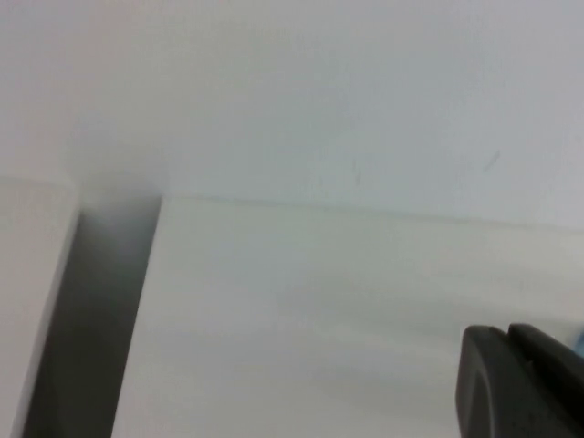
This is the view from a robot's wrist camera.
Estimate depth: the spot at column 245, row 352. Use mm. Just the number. 439
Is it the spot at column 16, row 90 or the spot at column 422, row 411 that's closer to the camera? spot at column 422, row 411
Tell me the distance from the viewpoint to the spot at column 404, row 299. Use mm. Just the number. 510
